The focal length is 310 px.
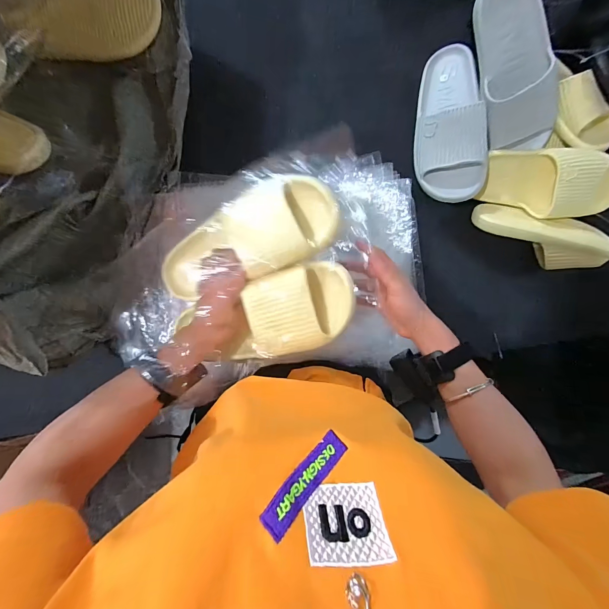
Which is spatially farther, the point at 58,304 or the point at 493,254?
the point at 493,254

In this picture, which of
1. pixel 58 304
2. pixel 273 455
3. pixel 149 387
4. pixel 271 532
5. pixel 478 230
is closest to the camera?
pixel 271 532

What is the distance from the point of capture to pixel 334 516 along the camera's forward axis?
16.2cm

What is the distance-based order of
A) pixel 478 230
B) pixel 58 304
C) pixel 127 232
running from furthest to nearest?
pixel 478 230 → pixel 127 232 → pixel 58 304

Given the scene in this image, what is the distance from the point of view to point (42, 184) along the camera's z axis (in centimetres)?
42.0

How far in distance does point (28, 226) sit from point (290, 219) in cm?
34.1

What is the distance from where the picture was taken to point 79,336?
457 mm

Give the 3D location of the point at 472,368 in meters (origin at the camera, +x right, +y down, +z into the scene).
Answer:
(0.191, 0.072, 0.353)

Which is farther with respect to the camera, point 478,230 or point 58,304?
point 478,230

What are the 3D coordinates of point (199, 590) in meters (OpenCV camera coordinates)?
(-0.044, 0.120, 0.131)

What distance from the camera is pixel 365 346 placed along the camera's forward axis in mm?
522

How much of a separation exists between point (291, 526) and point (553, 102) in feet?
2.253

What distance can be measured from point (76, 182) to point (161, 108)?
17.4 centimetres

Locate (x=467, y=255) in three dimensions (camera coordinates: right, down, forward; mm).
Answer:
(303, -92, 578)

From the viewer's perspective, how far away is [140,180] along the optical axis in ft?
1.607

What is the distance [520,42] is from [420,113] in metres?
0.162

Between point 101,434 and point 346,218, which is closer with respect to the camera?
point 101,434

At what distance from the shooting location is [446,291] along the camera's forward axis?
606 millimetres

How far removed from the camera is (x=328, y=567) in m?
0.145

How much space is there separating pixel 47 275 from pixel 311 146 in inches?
18.72

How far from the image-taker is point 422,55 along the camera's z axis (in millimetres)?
564

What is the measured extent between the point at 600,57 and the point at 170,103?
68.1 cm

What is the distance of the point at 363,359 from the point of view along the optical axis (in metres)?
0.523
